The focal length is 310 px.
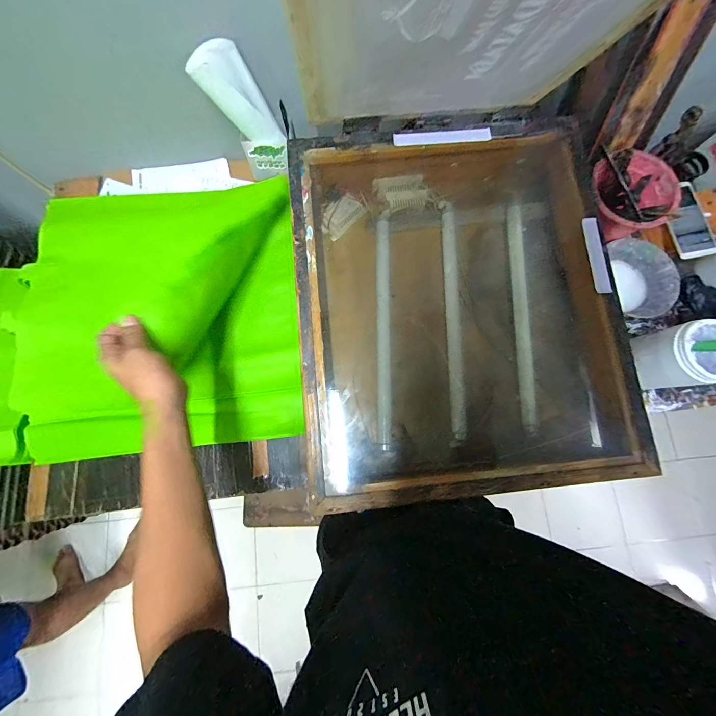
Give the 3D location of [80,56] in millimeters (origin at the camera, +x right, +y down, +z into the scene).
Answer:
(-581, -631, 652)

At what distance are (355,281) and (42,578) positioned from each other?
185.6 centimetres

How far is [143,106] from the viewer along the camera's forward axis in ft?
2.404

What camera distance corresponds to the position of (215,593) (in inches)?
12.76

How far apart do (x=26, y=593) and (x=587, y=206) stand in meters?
2.272

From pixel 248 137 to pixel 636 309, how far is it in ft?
2.671

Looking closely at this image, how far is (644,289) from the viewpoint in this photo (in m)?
0.612

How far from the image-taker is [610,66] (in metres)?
0.532

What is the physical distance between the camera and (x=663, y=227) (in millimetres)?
606

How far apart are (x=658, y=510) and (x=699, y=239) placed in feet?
4.392

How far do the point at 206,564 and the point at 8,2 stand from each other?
3.379 feet

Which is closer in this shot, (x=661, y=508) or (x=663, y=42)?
(x=663, y=42)

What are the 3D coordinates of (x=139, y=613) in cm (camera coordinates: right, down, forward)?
(-19.9, 23.2, 28.3)

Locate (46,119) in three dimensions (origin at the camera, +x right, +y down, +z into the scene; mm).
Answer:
(-681, -521, 681)

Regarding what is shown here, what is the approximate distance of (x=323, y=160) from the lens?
53.3 cm

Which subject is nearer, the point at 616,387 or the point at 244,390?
the point at 616,387

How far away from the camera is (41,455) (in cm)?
57.0

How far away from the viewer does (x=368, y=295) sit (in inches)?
24.91

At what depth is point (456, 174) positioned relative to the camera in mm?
609

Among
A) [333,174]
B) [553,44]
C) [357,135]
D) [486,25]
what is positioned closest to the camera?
[486,25]

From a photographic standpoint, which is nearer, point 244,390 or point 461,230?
point 244,390

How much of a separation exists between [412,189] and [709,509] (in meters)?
1.780

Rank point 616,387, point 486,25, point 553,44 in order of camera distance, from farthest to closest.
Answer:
point 616,387
point 553,44
point 486,25
